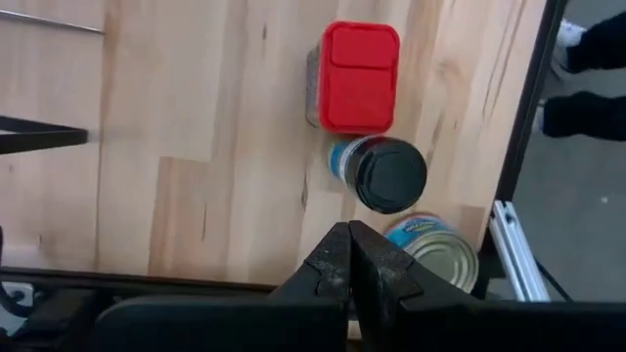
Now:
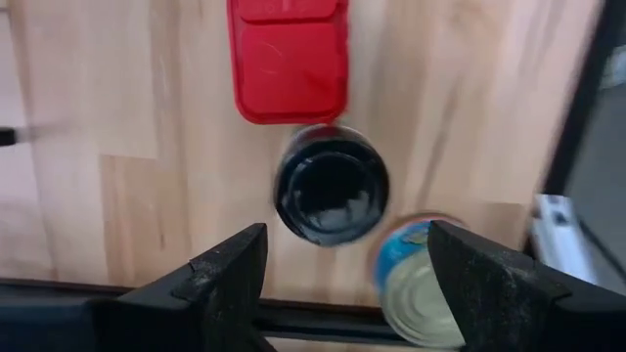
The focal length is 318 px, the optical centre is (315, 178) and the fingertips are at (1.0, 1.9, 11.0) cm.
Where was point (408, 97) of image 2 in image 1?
[408, 124]
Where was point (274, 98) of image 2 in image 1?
[348, 116]
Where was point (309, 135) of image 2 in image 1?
[373, 141]
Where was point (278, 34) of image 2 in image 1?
[354, 75]
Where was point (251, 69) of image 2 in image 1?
[335, 96]
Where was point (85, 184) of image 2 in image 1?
[142, 183]
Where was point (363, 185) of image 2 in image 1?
[415, 176]
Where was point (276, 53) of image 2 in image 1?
[352, 86]
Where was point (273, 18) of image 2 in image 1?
[352, 64]
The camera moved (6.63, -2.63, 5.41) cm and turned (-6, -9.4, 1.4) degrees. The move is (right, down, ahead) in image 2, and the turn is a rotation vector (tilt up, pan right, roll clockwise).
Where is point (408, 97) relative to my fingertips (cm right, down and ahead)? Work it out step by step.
Match in image 1: (408, 124)
Lens distortion: small
Without the rotation = (408, 124) rotated by (6, 9.4, -1.4) degrees = (469, 81)
Parallax in x = 469 - 408 = 61 px
Pixels from centre = 469 - 315 = 154 px
Depth = (focal length · move right - pixels from centre · move ahead) / parallax = (318 · 6.63 - 154 · 5.41) / 61 = (2108.34 - 833.14) / 61 = 1275.2 / 61 = 20.9 cm
Right of the camera = (x - centre x) · depth / focal length = (408 - 315) · 20.9 / 318 = 6.1 cm
Down from the camera = (y - centre y) · depth / focal length = (97 - 178) · 20.9 / 318 = -5.3 cm
From the fingertips = (right, down, depth) - fingertips = (6.1, -5.3, 20.9) - (1.0, 1.9, 11.0) = (5.1, -7.2, 9.9) cm
If I closed now, would that point be between the fingertips? no
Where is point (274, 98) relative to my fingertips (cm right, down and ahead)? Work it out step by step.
Match in image 1: (348, 116)
Lens distortion: small
Without the rotation = (348, 116) rotated by (6, 9.4, -1.4) degrees = (402, 76)
Parallax in x = 402 - 274 = 128 px
Pixels from centre = 402 - 315 = 87 px
Depth = (focal length · move right - pixels from centre · move ahead) / parallax = (318 · 6.63 - 87 · 5.41) / 128 = (2108.34 - 470.67) / 128 = 1637.67 / 128 = 12.8 cm
Right of the camera = (x - centre x) · depth / focal length = (274 - 315) · 12.8 / 318 = -1.7 cm
Down from the camera = (y - centre y) · depth / focal length = (98 - 178) · 12.8 / 318 = -3.2 cm
From the fingertips = (right, down, depth) - fingertips = (-1.7, -3.2, 12.8) - (1.0, 1.9, 11.0) = (-2.7, -5.1, 1.8) cm
If I closed now, would that point be between the fingertips? no
